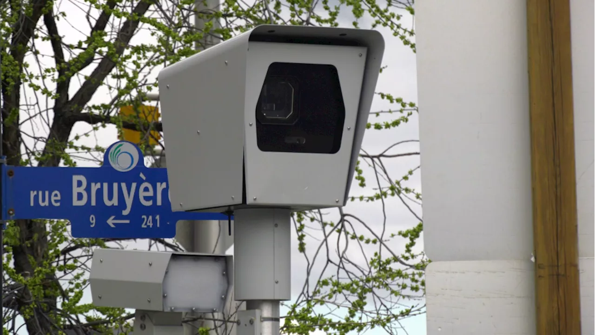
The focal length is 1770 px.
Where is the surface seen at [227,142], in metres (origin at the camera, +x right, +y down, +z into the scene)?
(-0.21, -0.08, 5.39)

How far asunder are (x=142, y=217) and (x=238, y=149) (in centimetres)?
252

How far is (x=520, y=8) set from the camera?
246 inches

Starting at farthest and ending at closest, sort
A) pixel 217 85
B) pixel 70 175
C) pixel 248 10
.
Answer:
pixel 248 10 > pixel 70 175 > pixel 217 85

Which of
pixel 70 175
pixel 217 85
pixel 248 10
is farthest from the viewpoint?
pixel 248 10

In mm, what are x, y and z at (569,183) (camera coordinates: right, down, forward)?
(890, 52, 5793)

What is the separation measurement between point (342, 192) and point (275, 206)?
21 centimetres

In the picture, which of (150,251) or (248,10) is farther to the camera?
(248,10)

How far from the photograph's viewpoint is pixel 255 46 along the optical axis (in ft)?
17.5

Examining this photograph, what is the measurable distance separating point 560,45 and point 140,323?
1896 millimetres

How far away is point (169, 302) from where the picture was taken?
627 cm

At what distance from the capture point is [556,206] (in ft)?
19.0

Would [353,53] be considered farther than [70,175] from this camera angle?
No

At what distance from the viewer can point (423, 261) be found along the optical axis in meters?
11.5

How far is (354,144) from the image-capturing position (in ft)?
18.4

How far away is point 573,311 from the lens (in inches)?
225

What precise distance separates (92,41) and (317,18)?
5.38ft

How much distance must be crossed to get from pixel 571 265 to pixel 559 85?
610 millimetres

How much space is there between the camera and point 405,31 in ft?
40.0

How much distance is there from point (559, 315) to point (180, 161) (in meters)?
1.33

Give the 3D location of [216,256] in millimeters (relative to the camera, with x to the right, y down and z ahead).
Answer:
(-288, 318, 6324)

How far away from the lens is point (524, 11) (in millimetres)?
6230

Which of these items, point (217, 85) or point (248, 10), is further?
point (248, 10)
